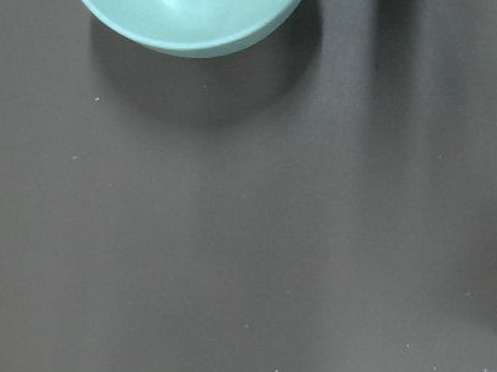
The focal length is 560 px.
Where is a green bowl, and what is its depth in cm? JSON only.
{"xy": [178, 11], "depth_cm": 32.1}
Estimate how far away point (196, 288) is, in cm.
32.2
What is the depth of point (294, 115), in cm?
32.0
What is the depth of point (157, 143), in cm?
32.6
